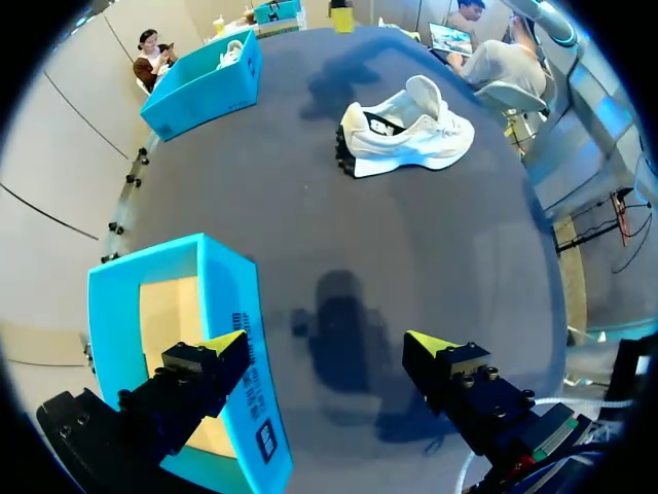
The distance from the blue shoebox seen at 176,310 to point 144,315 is 10.4cm.
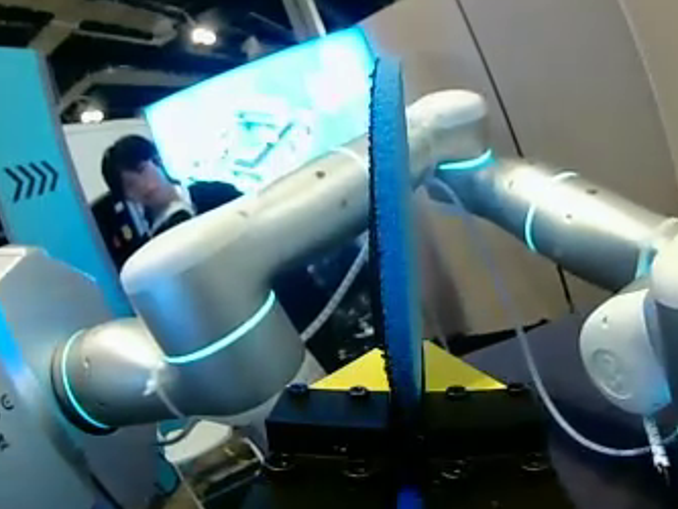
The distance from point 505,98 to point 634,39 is 65.1cm.
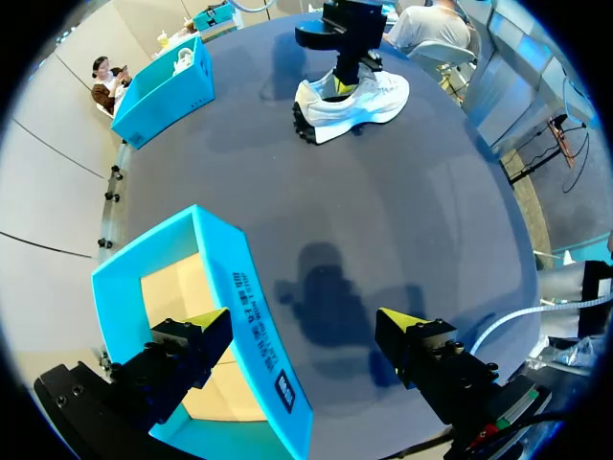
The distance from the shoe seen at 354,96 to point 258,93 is 27.5cm.
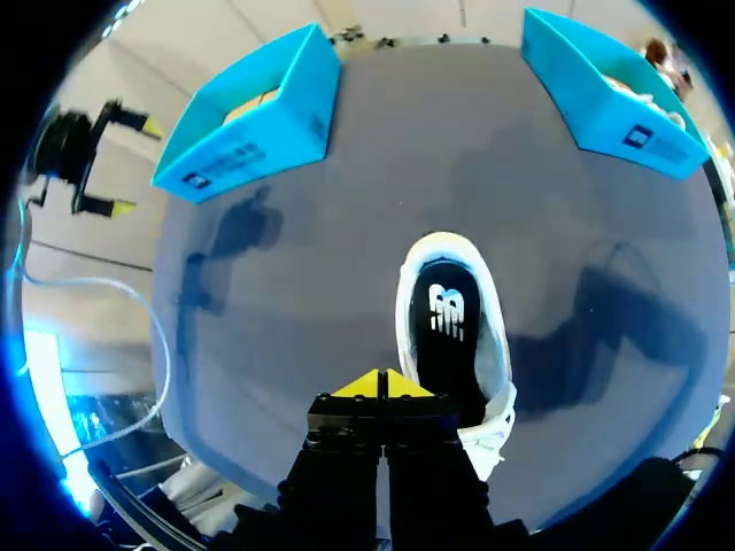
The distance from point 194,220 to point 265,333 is 34.5cm.
